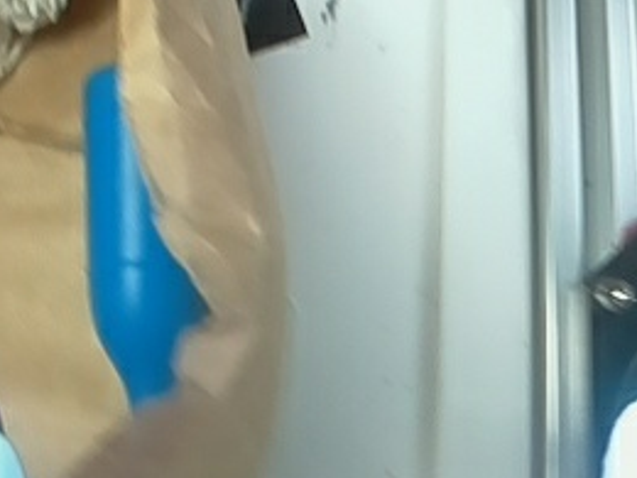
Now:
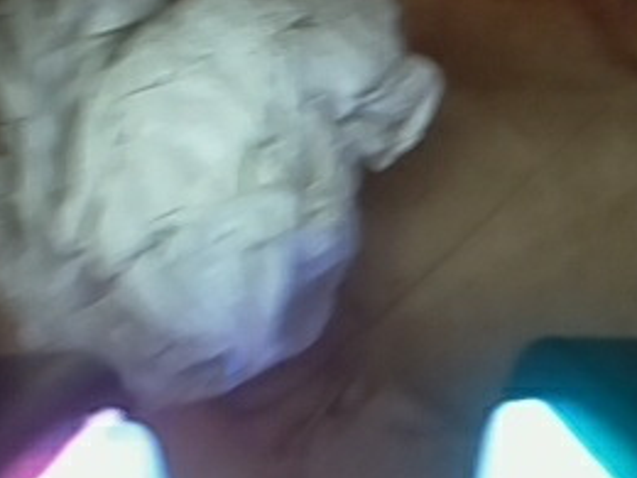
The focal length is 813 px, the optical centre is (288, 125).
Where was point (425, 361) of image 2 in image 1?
[0, 99]
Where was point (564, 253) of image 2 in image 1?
[74, 53]
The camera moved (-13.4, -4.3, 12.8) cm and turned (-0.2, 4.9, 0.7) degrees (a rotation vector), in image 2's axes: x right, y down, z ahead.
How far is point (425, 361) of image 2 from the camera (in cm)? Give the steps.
In image 1: (0, 99)
Lens distortion: small
Corrected for the turn = (0, 99) rotated by (0.2, -4.9, -0.7) degrees = (-81, 99)
Parallax in x = -81 − 425 = -506 px
Pixels from centre = -81 − 288 = -369 px
Depth = (focal length × move right − pixels from centre × move ahead) ÷ parallax = (813 × (-13.4) − (-369) × 12.8) ÷ (-506) = (-10894.2 − (-4723.2)) ÷ (-506) = -6171 ÷ (-506) = 12.2 cm
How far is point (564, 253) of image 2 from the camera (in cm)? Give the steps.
In image 1: (74, 53)
Lens distortion: small
Corrected for the turn = (74, 53) rotated by (0.2, -4.9, -0.7) degrees = (-3, 51)
Parallax in x = -3 − 564 = -567 px
Pixels from centre = -3 − 288 = -291 px
Depth = (focal length × move right − pixels from centre × move ahead) ÷ parallax = (813 × (-13.4) − (-291) × 12.8) ÷ (-567) = (-10894.2 − (-3724.8)) ÷ (-567) = -7169.4 ÷ (-567) = 12.6 cm
